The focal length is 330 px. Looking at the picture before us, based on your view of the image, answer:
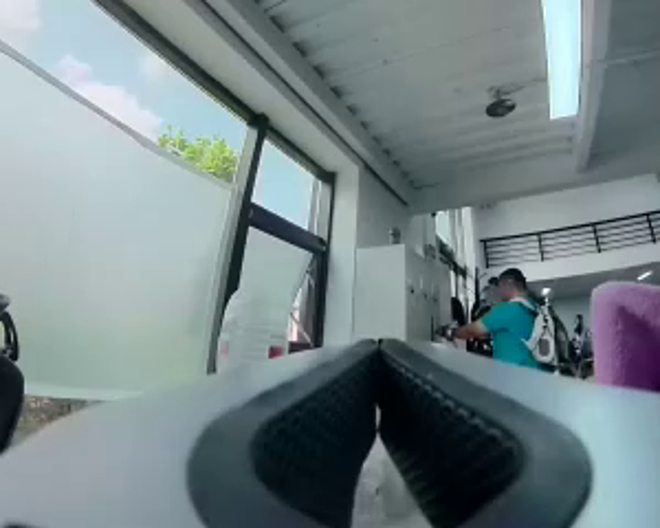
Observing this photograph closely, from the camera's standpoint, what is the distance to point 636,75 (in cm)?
152.6

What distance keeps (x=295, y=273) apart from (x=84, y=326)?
4.739 feet

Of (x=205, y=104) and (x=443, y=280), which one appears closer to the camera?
(x=205, y=104)

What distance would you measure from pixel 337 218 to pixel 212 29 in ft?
5.564

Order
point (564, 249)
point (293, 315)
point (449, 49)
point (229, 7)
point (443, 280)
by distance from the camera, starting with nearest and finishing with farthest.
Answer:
point (229, 7), point (449, 49), point (293, 315), point (443, 280), point (564, 249)

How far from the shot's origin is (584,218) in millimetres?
3779

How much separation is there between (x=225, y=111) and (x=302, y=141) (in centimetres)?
65.7

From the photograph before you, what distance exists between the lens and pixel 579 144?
7.324 ft

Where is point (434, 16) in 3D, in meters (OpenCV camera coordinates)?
(0.574, -1.371, 1.447)

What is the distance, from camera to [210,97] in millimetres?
1839

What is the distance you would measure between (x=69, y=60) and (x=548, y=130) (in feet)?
11.045

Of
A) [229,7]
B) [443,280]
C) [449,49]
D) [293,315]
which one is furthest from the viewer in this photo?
[443,280]

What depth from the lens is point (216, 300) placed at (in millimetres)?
1851

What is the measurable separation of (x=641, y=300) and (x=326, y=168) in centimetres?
279.5

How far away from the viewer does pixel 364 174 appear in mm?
2790

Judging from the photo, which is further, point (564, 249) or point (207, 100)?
point (564, 249)

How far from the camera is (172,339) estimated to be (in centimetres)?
165.9

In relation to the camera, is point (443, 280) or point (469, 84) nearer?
point (469, 84)

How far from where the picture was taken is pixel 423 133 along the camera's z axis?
8.522ft

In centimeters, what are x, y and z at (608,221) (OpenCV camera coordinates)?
(377.2, -38.4, 361.4)

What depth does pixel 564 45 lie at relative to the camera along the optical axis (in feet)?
3.774

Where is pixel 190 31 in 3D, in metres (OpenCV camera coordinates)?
(-0.791, -1.182, 1.428)

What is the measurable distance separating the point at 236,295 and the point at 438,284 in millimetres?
2030
